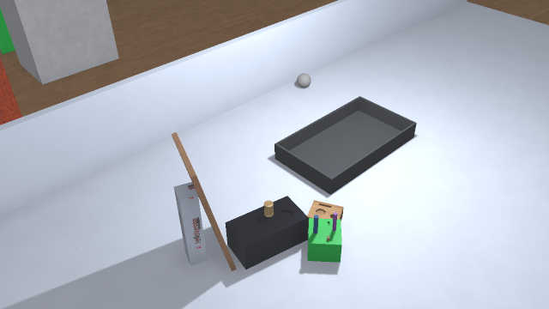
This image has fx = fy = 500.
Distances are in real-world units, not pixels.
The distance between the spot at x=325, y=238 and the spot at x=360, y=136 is 16 inches.
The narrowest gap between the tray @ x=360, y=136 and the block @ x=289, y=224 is 5 inches.
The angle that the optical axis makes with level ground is 37°.
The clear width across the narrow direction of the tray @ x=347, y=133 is 7 inches.
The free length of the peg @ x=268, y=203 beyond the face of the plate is 1 inch.
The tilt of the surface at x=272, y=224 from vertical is 90°.
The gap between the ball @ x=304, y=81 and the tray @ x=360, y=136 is 7 inches.
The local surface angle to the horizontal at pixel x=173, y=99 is 90°.
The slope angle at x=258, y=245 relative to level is 89°.
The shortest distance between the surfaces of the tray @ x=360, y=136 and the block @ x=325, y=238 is 5 inches.
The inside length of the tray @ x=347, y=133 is 12 inches.
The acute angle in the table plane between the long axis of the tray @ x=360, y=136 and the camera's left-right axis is 43°.
